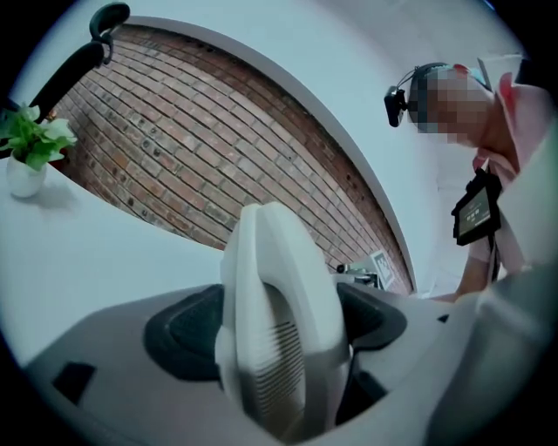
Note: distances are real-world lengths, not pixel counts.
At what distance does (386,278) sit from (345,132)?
2.016ft

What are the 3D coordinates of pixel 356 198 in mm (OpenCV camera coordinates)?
(480, -152, 757)

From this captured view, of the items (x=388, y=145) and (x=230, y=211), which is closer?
(x=230, y=211)

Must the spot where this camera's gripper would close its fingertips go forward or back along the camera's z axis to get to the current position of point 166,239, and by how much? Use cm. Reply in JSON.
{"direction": "forward", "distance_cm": 10.5}

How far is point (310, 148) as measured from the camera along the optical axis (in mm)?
598

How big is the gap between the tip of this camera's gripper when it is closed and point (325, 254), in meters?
0.701

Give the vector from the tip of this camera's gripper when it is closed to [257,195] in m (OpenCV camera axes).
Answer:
(-0.103, -0.168, 0.445)

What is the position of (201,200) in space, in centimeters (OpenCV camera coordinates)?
(-31.4, -8.6, 48.2)

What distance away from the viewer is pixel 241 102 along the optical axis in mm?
453

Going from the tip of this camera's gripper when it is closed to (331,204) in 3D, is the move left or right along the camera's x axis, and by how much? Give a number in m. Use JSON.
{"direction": "right", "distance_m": 0.278}

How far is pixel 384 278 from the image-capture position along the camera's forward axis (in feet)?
0.582

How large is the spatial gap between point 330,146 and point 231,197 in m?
0.572

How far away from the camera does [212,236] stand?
518 millimetres

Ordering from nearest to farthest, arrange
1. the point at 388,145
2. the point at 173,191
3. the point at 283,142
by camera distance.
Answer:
the point at 173,191 → the point at 283,142 → the point at 388,145

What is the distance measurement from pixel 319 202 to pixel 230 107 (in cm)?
61.8

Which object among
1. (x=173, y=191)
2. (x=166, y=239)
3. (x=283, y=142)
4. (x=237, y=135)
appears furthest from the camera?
(x=283, y=142)

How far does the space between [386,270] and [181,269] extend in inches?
14.75

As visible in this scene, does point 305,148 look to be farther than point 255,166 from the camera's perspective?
Yes

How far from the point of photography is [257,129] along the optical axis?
50.2 centimetres

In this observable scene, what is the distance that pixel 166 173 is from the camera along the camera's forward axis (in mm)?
413

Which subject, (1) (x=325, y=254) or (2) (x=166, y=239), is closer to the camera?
(2) (x=166, y=239)

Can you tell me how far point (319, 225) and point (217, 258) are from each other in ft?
1.769

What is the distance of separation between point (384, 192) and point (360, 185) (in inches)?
6.19

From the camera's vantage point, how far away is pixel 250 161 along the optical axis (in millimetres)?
520

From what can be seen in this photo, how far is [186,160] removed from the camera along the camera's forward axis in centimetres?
43.3

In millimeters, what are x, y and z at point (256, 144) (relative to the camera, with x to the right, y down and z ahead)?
(-99, -336, 514)

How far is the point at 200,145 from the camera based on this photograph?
44.0 cm
